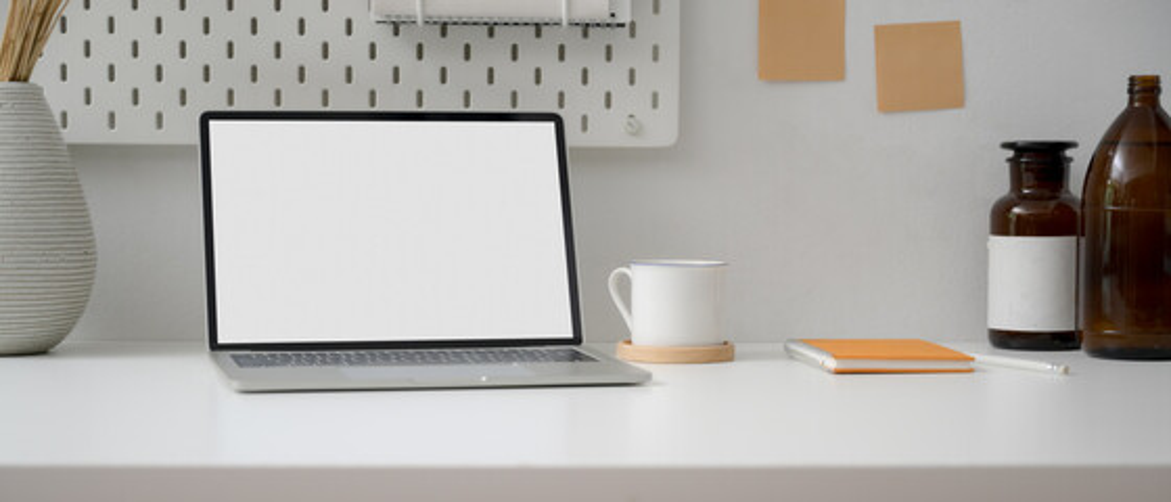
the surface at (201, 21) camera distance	5.2 feet.
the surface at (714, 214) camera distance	5.4 feet.
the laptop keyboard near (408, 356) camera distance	4.6 feet.
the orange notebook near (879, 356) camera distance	4.6 feet.
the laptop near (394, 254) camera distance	4.9 feet.
